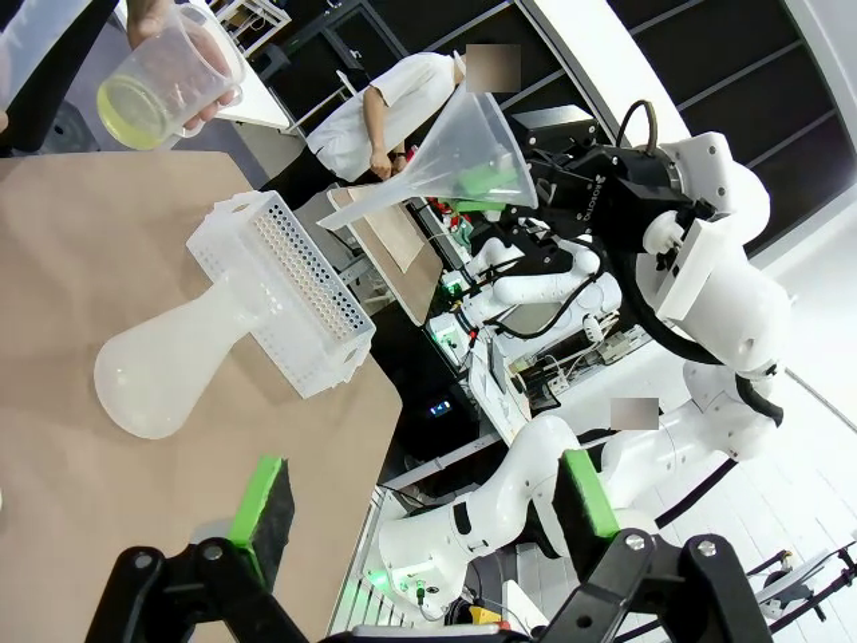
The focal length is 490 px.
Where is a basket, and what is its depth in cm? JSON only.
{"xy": [316, 338], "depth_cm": 60.0}
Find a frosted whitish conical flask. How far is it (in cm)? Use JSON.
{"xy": [158, 365], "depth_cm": 34.5}
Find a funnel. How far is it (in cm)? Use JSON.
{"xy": [469, 160], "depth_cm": 29.3}
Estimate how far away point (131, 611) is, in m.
0.071
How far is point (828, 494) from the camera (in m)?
1.821
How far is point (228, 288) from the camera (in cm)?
33.2
